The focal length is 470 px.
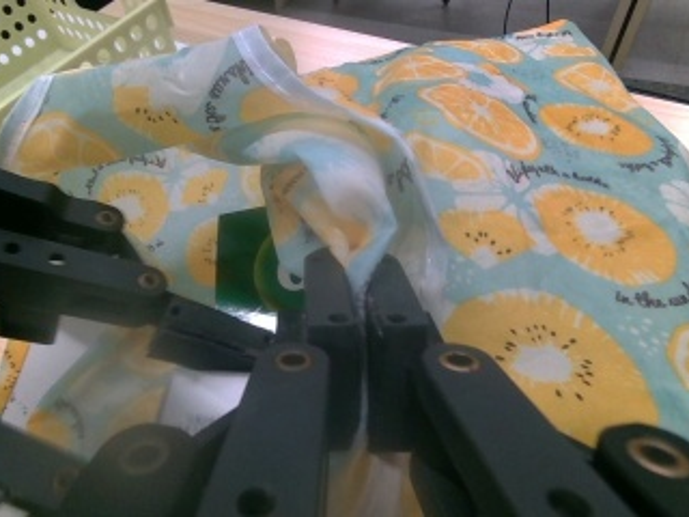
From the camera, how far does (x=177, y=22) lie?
465mm

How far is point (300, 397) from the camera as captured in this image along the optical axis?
0.060 metres

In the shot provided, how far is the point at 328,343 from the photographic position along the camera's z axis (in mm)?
76

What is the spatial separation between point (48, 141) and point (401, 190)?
123 millimetres

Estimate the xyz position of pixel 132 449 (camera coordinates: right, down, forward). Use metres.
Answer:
(-0.025, 0.022, 0.052)

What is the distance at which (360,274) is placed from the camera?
0.094 metres

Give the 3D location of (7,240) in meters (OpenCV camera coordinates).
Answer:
(-0.071, -0.004, 0.092)

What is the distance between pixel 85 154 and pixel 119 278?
0.263 ft

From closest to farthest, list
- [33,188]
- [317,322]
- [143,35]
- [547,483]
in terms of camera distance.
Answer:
[547,483], [317,322], [33,188], [143,35]

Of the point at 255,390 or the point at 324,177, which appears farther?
the point at 324,177

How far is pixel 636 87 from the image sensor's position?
127.6cm

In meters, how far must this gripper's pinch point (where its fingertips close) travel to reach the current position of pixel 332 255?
0.015

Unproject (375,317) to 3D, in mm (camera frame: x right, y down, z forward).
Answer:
(5, 10, 80)

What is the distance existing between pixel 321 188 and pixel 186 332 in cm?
4.8

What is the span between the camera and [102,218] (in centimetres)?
11.2

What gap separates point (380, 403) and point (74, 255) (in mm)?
71

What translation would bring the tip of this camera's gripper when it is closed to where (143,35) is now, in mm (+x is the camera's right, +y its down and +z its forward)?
(-139, -162, 201)

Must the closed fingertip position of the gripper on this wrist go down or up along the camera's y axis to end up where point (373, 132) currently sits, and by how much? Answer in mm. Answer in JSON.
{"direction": "up", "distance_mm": 36}

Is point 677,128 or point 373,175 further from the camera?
point 677,128

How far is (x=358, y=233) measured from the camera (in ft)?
0.324

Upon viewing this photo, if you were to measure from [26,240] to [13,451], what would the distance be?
0.042 metres

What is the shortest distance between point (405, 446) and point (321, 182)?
0.176 feet

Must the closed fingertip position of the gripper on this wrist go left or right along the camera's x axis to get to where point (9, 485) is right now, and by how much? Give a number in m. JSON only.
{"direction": "left", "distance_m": 0.061}

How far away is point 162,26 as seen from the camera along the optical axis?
1.064 ft

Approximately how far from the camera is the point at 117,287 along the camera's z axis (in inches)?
3.88

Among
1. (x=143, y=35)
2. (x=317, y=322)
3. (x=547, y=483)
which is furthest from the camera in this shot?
(x=143, y=35)

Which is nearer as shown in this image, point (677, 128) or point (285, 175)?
point (285, 175)
